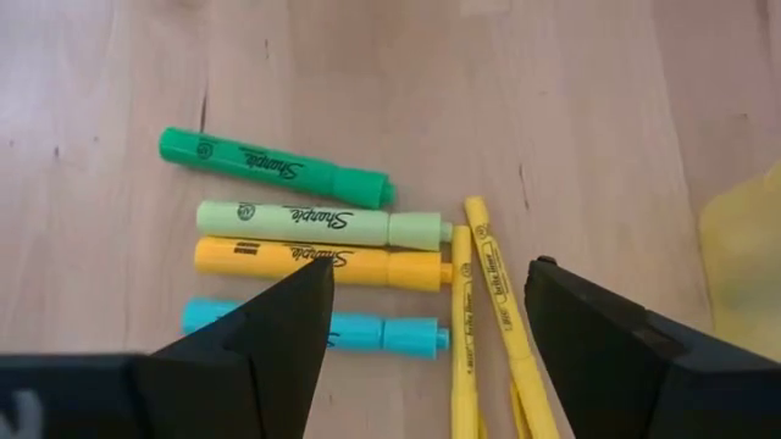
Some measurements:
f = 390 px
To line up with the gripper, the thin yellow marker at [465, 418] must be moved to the left in this image.
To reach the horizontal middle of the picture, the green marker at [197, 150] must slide right.
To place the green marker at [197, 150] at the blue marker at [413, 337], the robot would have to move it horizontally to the right in the image.
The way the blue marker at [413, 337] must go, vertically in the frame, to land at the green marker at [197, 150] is up.
